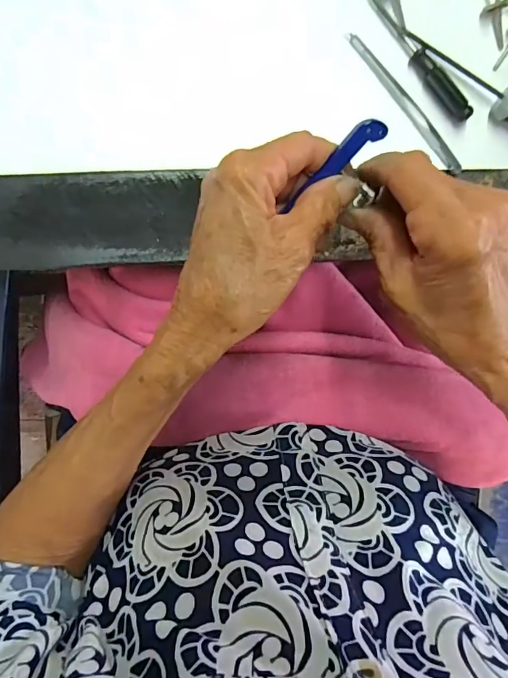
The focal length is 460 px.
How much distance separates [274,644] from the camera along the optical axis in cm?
18.4

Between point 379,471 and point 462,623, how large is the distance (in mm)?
91

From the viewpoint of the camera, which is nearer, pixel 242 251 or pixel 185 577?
pixel 242 251

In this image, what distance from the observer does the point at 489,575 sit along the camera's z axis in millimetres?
257

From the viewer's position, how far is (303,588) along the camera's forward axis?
7.97 inches

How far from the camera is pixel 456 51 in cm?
29.5

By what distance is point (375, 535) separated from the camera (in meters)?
0.24

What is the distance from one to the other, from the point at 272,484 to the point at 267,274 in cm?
13.5

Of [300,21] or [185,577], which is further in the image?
[300,21]

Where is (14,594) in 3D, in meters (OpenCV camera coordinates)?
(-0.120, 0.127, 0.223)

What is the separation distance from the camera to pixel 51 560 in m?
0.24

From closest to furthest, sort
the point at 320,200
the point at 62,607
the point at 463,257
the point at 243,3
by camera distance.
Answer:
the point at 463,257, the point at 320,200, the point at 62,607, the point at 243,3

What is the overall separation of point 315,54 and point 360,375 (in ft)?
0.69

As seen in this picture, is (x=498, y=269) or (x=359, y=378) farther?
(x=359, y=378)

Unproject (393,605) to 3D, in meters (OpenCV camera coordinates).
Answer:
(0.060, 0.116, 0.204)

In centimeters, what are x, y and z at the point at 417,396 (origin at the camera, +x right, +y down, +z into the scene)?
(11.8, 4.2, 34.0)

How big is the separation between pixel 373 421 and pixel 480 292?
0.16 m

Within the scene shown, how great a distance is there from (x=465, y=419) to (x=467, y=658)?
191 mm

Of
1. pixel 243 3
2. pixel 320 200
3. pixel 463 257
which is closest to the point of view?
pixel 463 257

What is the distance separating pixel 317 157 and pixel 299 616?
0.20 metres

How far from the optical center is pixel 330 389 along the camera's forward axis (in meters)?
0.33

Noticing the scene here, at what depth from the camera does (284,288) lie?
7.83 inches

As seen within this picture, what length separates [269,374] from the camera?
0.33m
